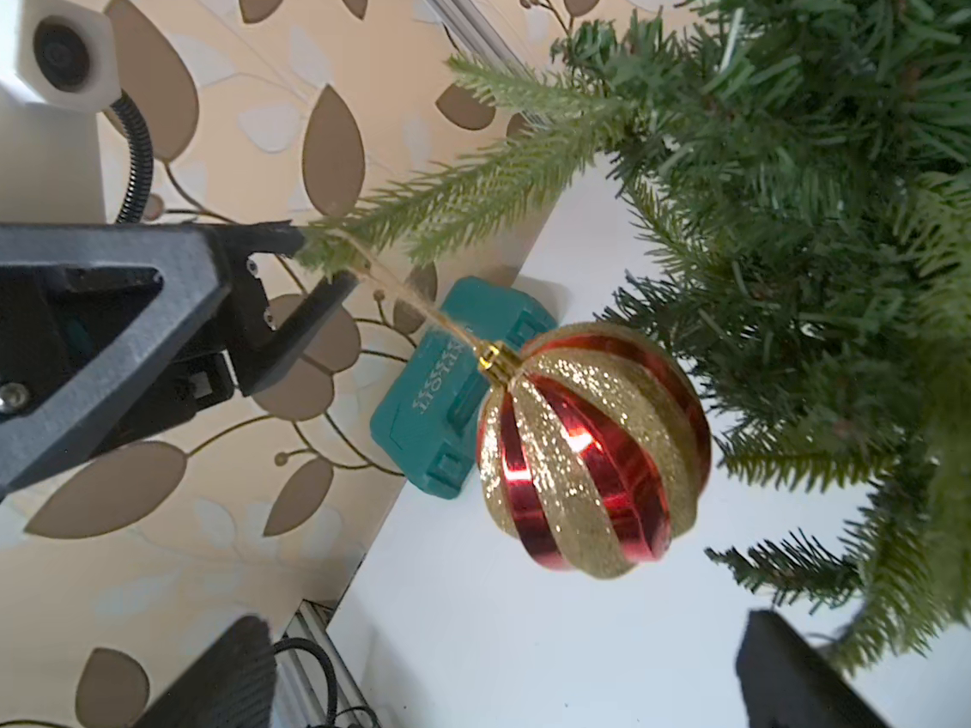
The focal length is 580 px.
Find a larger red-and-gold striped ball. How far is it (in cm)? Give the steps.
Pixel: (591, 423)
Endpoints: (516, 536), (676, 364)
Size in the image = √((676 − 516)² + (536 − 364)²) = 235 px
Physical size ≈ 7.2 cm
Depth = focal length × physical size / size in the image = 580 × 7.2 / 235 = 17.8 cm
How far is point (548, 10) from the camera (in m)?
0.723
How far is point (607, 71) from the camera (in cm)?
15.2
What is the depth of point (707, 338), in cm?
20.7
